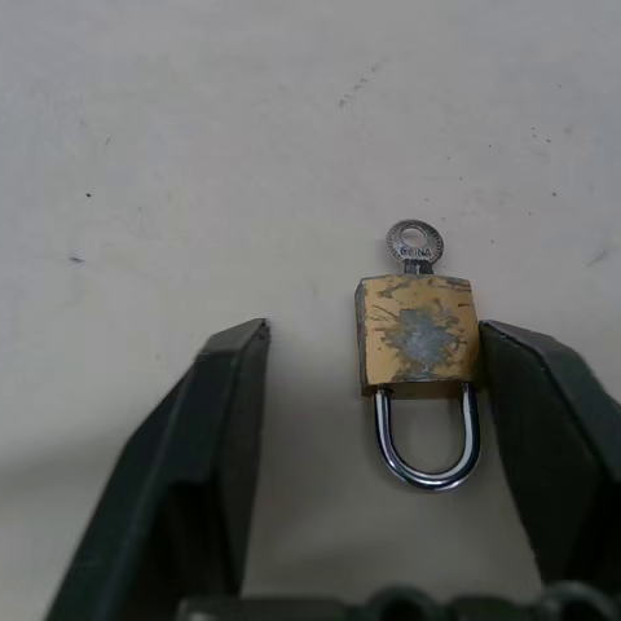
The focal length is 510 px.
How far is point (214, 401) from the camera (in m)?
0.073
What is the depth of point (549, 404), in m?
0.076
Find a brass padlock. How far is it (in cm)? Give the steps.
Pixel: (418, 339)
Endpoints: (360, 359), (478, 351)
Size in the image = sqrt((478 - 360)^2 + (359 - 351)^2) = 118 px
True size: about 2.2 cm
Depth = focal length * true size / size in the image = 510 * 2.2 / 118 = 9.5 cm
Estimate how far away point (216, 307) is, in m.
0.102
